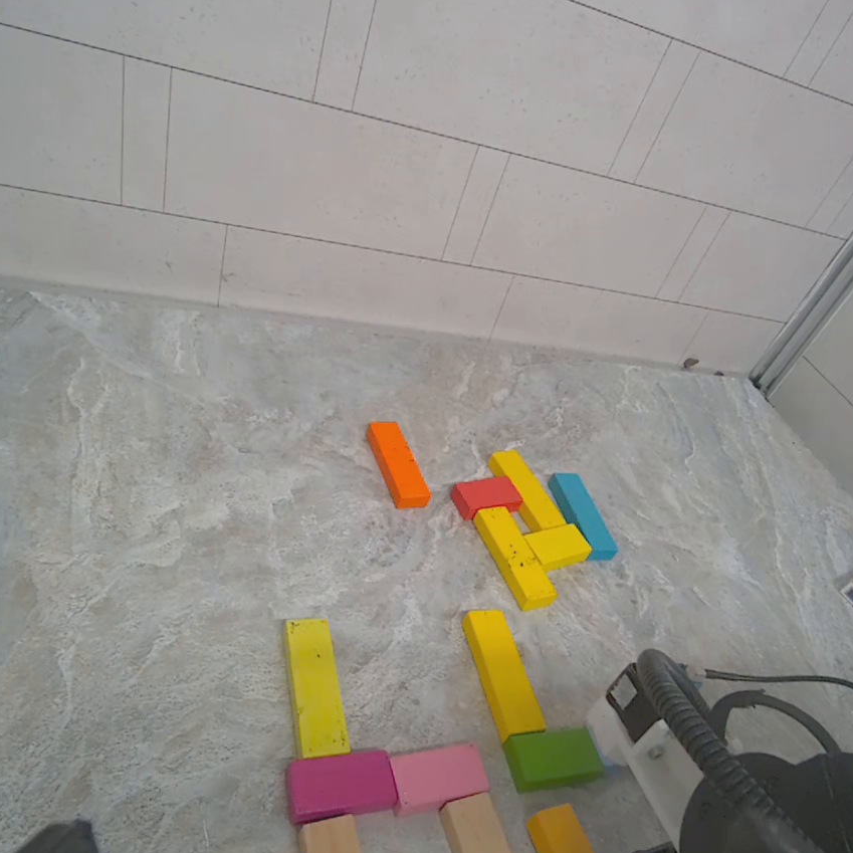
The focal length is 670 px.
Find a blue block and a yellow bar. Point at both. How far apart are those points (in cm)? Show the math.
Blue block: at (568, 489), depth ≈ 61.8 cm
Yellow bar: at (306, 636), depth ≈ 43.1 cm
Difference in the image plane ≈ 22.4 cm
Depth difference = 61.8 − 43.1 = 18.7 cm
Total distance = √(difference in the image plane² + depth difference²) = √(22.4² + 18.7²) = 29.2 cm
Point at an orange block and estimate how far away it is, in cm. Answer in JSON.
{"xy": [407, 485], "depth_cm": 55.7}
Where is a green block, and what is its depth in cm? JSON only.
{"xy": [555, 757], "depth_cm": 43.2}
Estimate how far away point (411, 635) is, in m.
0.469
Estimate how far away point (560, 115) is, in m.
0.651
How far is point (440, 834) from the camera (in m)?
0.385
